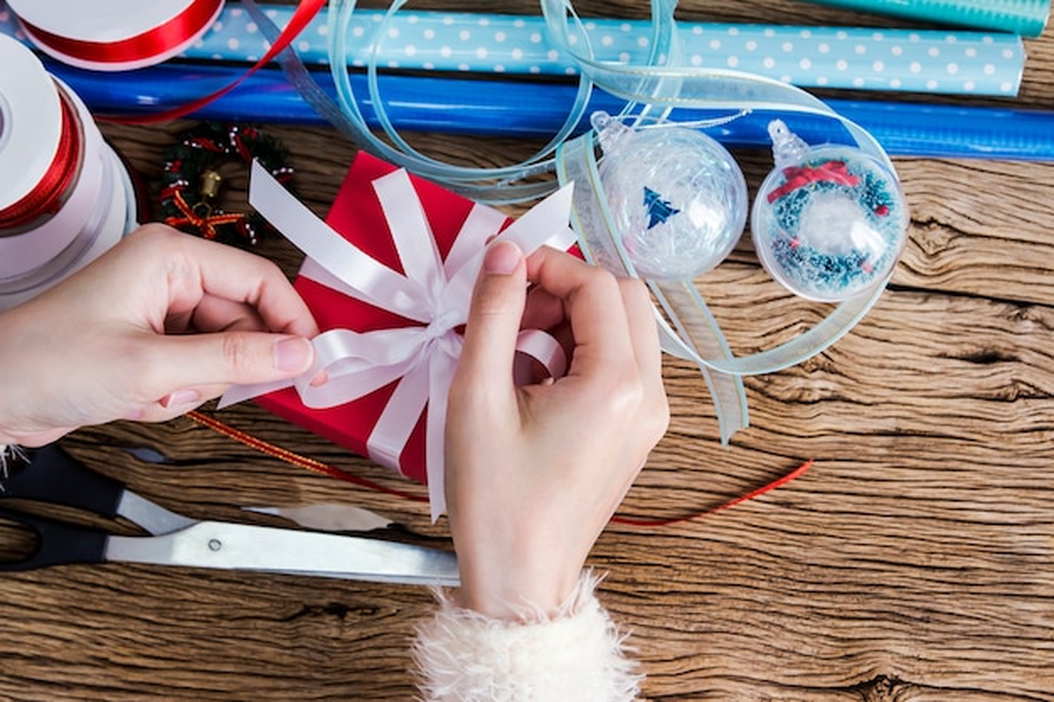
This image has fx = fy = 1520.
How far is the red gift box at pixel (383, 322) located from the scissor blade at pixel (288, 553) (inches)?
4.4
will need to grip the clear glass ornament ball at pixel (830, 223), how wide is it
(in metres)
0.070
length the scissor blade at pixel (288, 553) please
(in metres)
0.153
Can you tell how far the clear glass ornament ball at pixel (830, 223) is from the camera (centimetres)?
67.0
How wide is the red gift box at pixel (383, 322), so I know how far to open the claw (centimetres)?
11.8
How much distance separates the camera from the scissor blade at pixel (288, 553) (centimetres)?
66.7
